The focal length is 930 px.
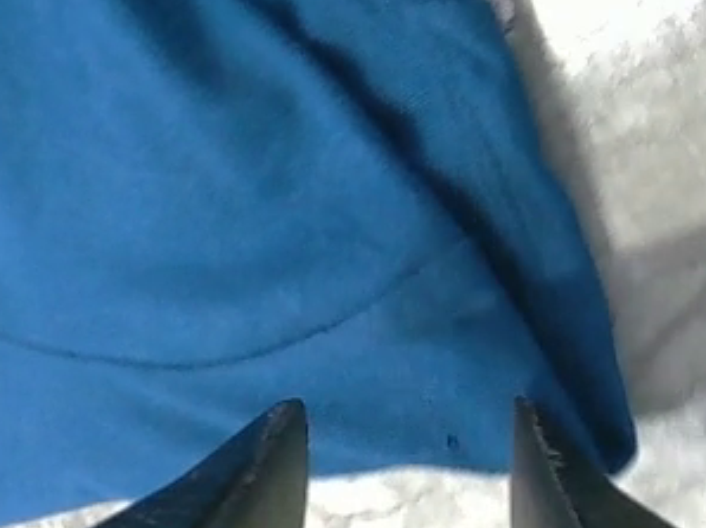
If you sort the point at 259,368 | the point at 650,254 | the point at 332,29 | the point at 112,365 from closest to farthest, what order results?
1. the point at 650,254
2. the point at 332,29
3. the point at 259,368
4. the point at 112,365

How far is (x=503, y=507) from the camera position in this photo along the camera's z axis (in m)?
0.181

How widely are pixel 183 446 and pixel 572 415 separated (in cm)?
12.3

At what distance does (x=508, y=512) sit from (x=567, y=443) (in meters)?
0.066

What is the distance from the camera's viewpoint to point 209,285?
0.671 ft

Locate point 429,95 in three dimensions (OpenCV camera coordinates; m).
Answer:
(0.013, -0.027, 0.150)

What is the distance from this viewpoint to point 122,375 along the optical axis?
251 millimetres

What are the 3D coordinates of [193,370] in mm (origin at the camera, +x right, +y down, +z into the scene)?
(-37, 25, 224)

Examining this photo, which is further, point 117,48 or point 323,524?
point 323,524

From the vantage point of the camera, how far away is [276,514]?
12.6 centimetres

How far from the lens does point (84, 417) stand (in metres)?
0.279

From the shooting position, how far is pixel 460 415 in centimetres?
17.3

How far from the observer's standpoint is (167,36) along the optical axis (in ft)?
0.578

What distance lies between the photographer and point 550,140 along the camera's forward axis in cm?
14.0

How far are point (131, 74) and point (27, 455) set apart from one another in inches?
7.13

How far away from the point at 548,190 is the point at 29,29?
124 millimetres

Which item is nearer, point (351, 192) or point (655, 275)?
point (655, 275)

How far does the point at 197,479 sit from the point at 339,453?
0.093 meters

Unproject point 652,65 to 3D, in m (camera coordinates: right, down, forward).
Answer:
(0.041, -0.027, 0.125)

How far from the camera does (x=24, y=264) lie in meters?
0.251

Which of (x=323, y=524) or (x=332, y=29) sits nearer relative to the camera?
(x=332, y=29)

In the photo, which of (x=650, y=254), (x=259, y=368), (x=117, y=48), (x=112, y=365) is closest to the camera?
(x=650, y=254)
